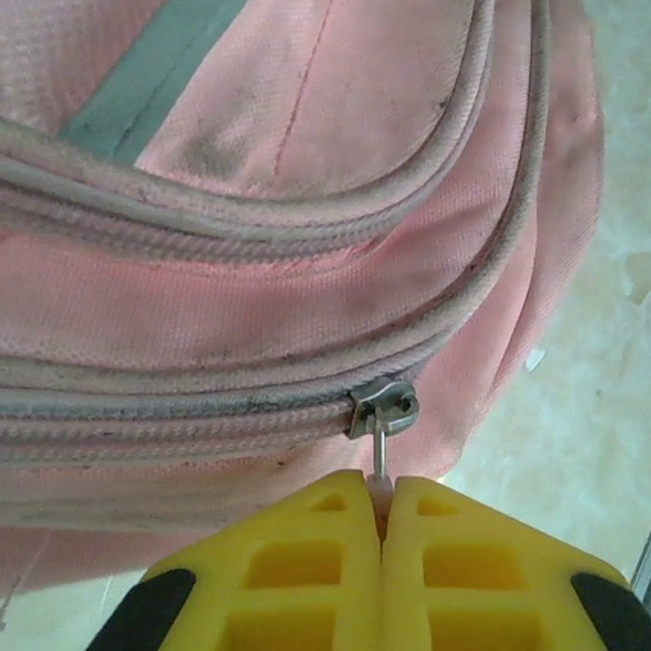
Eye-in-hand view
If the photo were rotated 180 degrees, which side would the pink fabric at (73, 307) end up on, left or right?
right
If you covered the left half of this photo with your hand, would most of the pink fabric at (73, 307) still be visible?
no
